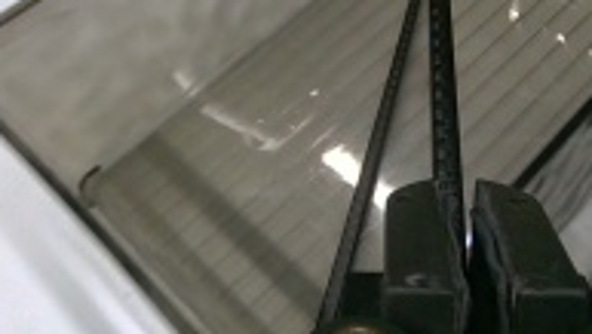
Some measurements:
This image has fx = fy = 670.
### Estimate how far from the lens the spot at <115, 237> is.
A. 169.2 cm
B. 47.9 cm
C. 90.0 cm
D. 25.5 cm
D.

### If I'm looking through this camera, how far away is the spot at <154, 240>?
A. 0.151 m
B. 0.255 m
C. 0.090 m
B.

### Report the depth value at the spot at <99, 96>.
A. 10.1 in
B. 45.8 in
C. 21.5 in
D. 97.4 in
A.

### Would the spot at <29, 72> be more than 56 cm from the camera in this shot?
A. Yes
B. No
B.

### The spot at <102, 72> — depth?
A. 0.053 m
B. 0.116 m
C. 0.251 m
C.

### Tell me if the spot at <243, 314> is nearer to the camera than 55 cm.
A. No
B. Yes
B.

